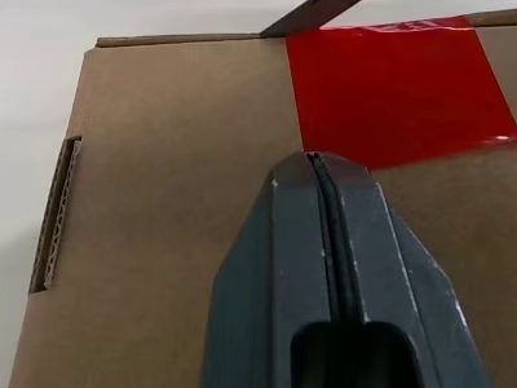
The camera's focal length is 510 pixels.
**Question:** Judging by the image, how wide do you think the tape is? (in cm) Return JSON.
**Answer:** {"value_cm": 4.8}

